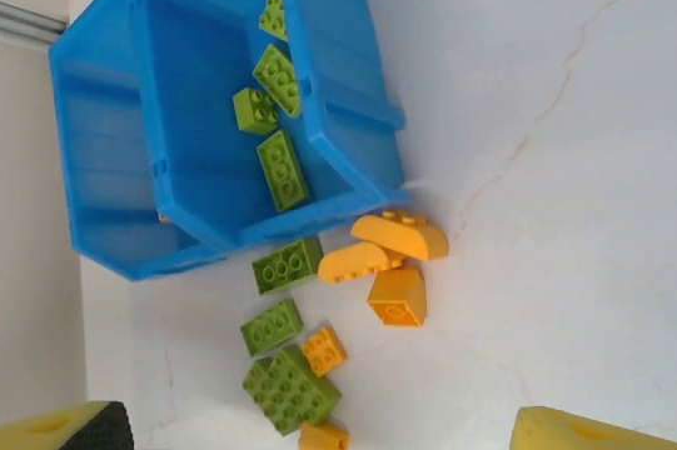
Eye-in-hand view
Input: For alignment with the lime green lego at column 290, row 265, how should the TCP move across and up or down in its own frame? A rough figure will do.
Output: 21 millimetres left, 124 millimetres down
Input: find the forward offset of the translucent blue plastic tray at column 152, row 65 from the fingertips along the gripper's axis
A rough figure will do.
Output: About 326 millimetres
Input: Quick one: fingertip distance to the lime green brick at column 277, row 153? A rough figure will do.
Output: About 353 millimetres
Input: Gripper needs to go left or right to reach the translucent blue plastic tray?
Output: Left
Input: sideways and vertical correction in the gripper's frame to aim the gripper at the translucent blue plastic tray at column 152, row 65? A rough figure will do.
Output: 126 millimetres left, 30 millimetres up
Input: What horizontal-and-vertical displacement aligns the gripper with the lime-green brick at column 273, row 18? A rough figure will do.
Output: 37 millimetres left, 62 millimetres up
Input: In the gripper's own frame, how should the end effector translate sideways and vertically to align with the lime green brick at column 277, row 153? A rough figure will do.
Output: 35 millimetres left, 44 millimetres down
